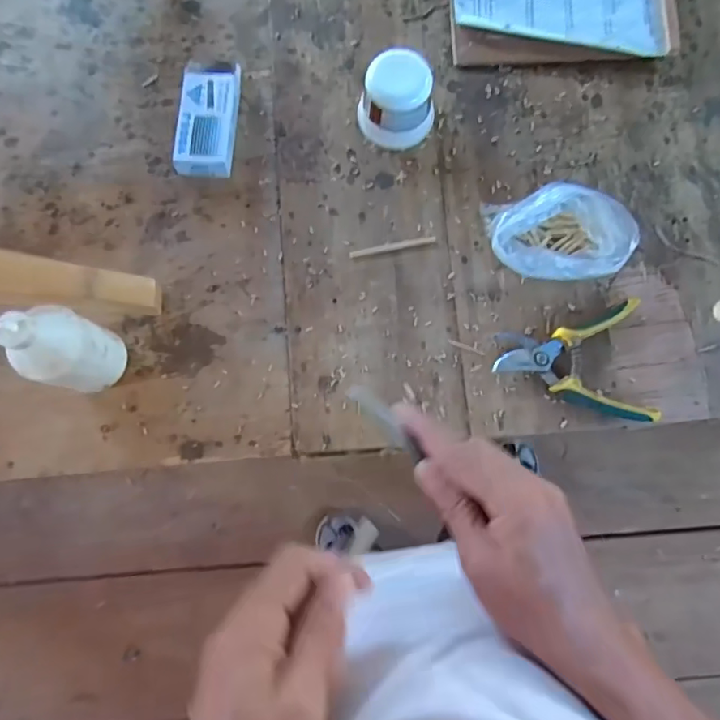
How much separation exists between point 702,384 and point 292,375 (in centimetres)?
47.2

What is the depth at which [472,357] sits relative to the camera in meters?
0.64

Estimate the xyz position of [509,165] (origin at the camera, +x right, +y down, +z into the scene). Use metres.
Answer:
(0.187, -0.243, 0.678)

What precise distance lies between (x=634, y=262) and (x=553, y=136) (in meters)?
0.19

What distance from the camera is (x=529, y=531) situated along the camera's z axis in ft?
0.96

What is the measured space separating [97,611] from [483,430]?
1.17 meters

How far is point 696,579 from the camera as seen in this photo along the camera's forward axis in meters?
1.29

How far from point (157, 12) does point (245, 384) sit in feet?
1.72

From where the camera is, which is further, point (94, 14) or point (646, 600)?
point (646, 600)

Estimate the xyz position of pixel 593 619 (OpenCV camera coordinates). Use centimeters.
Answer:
(12.0, 13.2, 28.7)

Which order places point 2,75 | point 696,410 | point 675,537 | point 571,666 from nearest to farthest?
1. point 571,666
2. point 696,410
3. point 2,75
4. point 675,537

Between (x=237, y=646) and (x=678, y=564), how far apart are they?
1339 mm

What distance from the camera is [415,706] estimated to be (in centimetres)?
28.3

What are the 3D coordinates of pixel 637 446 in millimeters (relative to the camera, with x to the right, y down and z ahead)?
(655, 201, 1306)

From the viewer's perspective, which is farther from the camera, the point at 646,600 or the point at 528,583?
the point at 646,600

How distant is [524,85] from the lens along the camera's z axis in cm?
69.5

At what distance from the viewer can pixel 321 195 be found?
676 mm

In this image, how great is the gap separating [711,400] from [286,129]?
1.987 feet

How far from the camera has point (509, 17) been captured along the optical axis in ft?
2.28

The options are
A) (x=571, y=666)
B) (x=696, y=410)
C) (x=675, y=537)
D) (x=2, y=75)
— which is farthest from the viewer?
(x=675, y=537)

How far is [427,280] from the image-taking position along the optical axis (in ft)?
2.14

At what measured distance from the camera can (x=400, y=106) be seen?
0.63 meters

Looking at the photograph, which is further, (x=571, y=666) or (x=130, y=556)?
(x=130, y=556)
